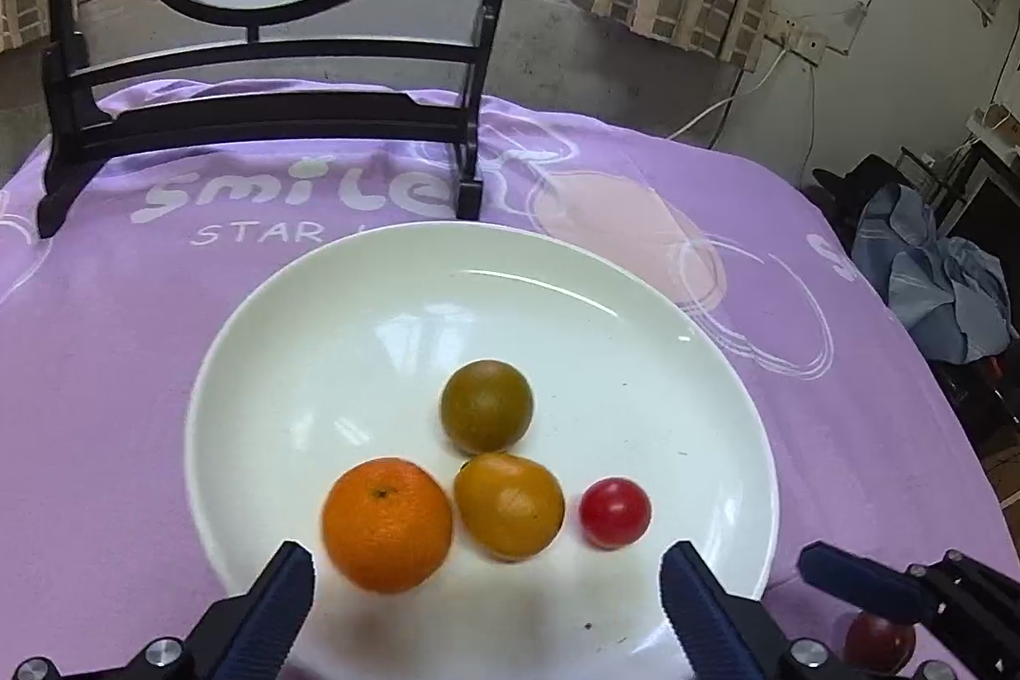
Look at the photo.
If only the right half of the picture were kept, would the part of the black-framed round painting stand at column 263, row 113 be cropped out? -> yes
Stitching this image onto the right end of a panorama, would the black-framed round painting stand at column 263, row 113 sit nearer the stitch line than the far edge? -> yes
